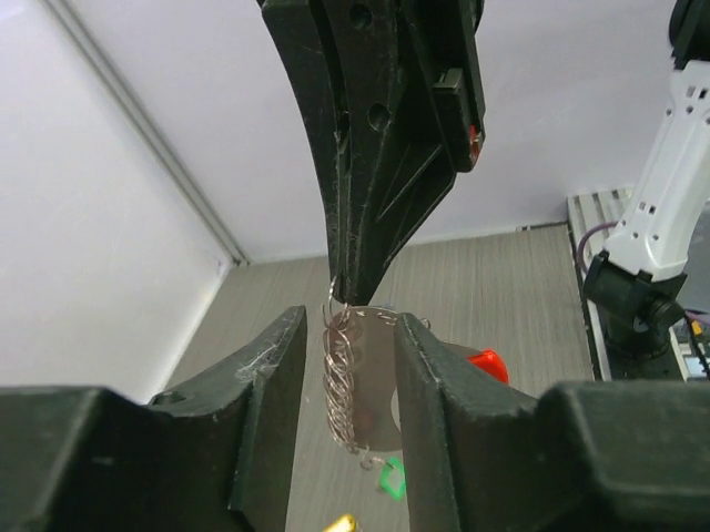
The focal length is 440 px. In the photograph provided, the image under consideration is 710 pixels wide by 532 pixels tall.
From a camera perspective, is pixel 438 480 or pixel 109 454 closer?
pixel 109 454

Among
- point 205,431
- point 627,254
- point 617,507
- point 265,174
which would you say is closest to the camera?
point 617,507

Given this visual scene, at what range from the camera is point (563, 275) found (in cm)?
65.4

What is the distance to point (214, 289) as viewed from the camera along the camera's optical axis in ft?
3.129

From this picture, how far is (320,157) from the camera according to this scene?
17.1 centimetres

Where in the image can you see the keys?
(391, 477)

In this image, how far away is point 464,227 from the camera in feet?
2.747

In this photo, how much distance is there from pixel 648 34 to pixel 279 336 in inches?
27.40

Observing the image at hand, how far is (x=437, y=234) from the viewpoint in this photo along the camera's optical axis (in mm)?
840

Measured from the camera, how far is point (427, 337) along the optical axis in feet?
0.375

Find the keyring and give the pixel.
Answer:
(338,377)

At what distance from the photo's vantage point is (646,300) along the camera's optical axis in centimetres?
43.6

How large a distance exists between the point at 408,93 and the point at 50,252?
69.0 centimetres

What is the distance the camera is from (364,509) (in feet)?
1.685

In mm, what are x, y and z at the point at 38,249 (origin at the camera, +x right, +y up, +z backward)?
(-473, 27, -641)

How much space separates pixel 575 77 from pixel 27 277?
84.7 cm

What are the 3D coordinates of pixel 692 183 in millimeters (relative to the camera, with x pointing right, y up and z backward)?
(300, 75, -382)

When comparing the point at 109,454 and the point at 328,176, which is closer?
the point at 109,454

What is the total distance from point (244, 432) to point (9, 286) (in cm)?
70.9
